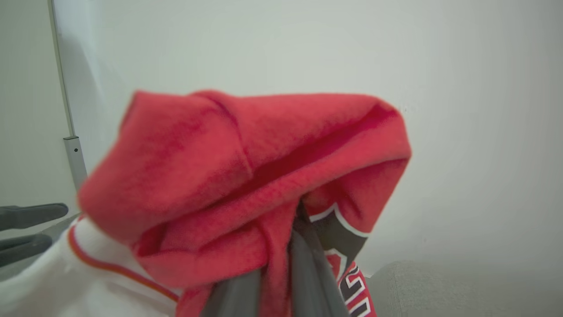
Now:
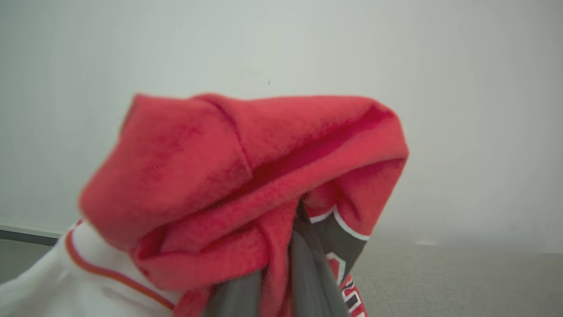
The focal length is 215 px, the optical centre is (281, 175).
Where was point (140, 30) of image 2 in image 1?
[282, 59]
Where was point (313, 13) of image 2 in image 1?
[445, 36]
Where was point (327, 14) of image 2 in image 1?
[459, 36]
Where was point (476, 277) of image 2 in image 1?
out of view
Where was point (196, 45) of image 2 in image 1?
[328, 69]
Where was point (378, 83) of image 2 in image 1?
[511, 101]
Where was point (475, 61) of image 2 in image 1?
out of view
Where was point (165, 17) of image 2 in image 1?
[304, 48]
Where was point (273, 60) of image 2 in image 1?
[399, 80]
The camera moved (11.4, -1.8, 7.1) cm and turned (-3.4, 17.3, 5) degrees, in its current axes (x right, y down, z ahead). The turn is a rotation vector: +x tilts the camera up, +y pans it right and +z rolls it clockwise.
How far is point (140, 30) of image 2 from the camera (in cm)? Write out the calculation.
In image 1: (282, 59)
Lens distortion: too large to triangulate
Depth by eye ≈ 44.3 cm
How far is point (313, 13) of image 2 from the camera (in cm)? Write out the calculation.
In image 1: (445, 36)
Lens distortion: too large to triangulate
Depth by eye ≈ 42.9 cm
